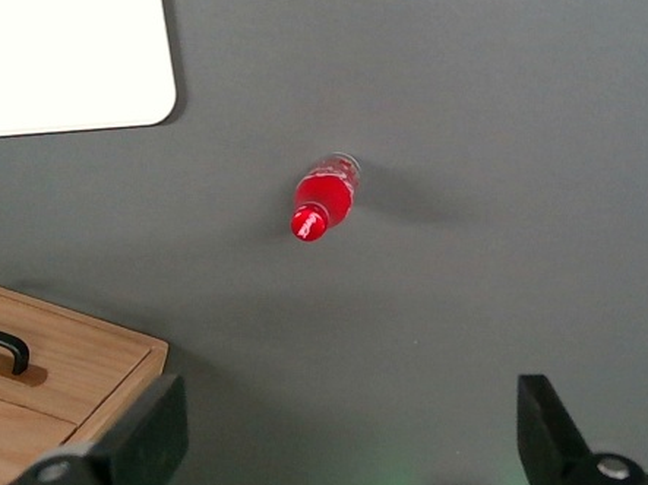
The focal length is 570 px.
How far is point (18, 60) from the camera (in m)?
0.589
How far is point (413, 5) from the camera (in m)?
0.567
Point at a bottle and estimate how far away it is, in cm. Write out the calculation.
Pixel: (324, 197)
Endpoints: (297, 189), (351, 205)
Size in pixels = sqrt((351 - 297)^2 + (205 - 189)^2) = 56 px
Physical size: about 5.1 cm
Depth = focal length * physical size / size in pixels = 570 * 5.1 / 56 = 51.9 cm
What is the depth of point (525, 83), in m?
0.583
